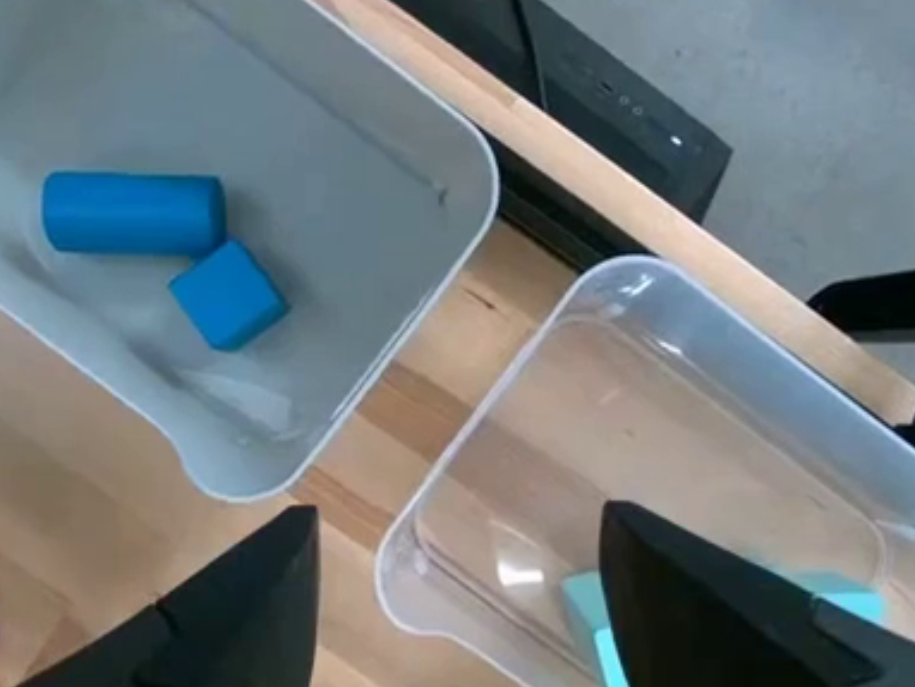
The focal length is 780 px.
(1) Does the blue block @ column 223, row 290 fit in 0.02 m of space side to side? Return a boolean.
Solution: False
